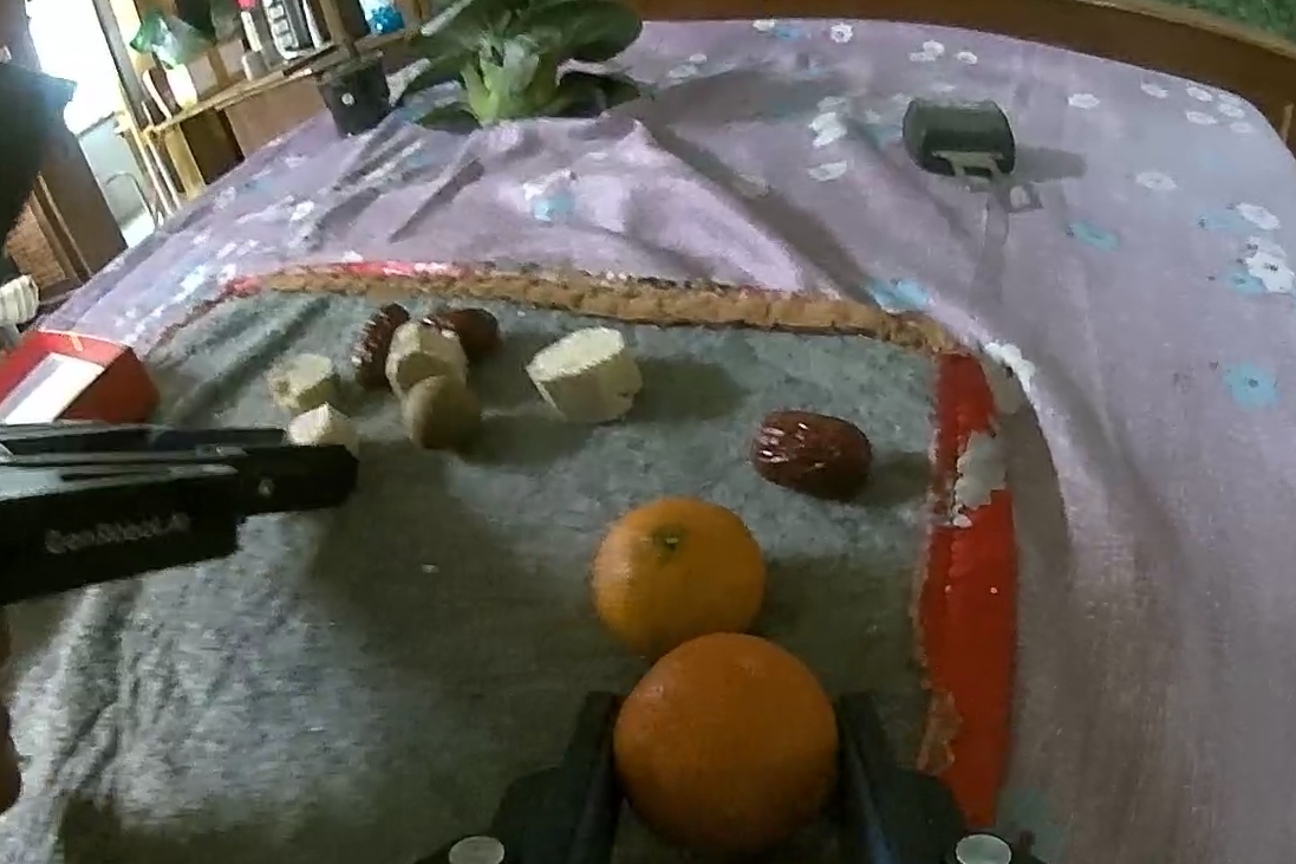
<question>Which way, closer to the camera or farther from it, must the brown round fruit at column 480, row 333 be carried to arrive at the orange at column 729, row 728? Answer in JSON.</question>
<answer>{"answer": "closer"}</answer>
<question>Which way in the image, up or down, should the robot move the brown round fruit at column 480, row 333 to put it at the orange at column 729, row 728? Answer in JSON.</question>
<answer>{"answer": "down"}</answer>
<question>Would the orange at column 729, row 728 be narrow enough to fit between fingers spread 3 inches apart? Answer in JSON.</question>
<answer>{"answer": true}</answer>
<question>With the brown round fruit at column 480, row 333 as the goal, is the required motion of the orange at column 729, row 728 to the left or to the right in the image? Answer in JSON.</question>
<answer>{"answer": "left"}</answer>
